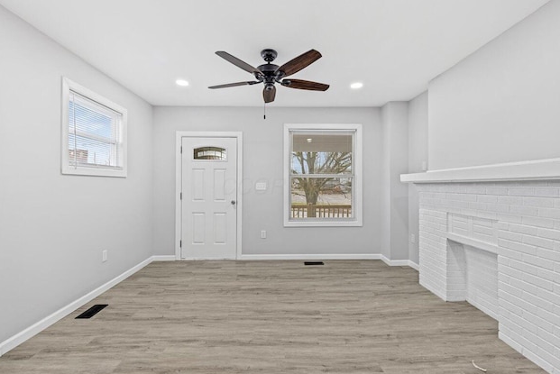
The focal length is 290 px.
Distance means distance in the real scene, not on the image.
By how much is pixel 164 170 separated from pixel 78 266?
2112 mm

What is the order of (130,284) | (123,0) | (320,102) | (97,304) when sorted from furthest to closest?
(320,102) → (130,284) → (97,304) → (123,0)

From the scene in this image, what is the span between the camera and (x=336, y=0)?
201 cm

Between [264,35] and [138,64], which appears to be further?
[138,64]

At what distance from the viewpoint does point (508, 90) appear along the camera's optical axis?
2.42 m

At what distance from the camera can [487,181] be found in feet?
8.07

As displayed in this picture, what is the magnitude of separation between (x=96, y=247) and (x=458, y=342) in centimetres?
357

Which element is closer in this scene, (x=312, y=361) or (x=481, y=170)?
(x=312, y=361)

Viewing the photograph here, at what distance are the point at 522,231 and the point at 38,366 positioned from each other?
355 cm

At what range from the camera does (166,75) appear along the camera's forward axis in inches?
132

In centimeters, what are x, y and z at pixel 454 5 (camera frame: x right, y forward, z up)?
(124, 206, 129)

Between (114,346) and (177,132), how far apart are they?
328 cm

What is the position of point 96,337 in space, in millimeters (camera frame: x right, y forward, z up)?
(-1484, 2344, -1213)

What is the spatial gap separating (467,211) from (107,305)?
368cm

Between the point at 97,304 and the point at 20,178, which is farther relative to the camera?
the point at 97,304

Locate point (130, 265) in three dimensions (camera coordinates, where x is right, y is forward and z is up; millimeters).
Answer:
(-2053, 3981, -1073)

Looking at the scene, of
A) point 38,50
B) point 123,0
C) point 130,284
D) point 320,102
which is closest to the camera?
point 123,0

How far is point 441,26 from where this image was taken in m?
2.33

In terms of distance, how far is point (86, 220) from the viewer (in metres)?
3.00

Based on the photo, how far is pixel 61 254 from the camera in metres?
2.67

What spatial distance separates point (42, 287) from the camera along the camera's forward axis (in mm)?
2446

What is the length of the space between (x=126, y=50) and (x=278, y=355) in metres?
2.97

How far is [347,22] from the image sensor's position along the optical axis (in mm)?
2272
